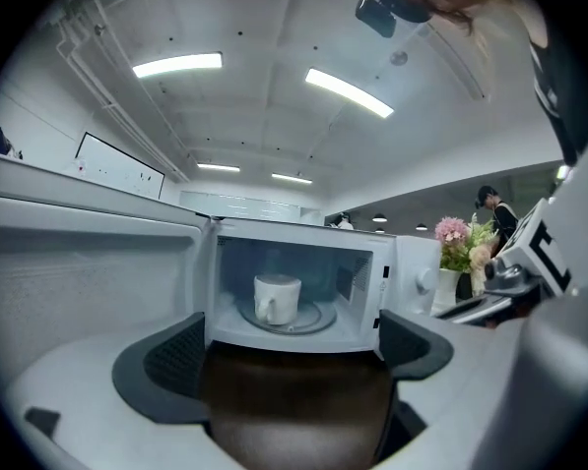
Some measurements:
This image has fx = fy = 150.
white handled cup pixel	(276, 297)
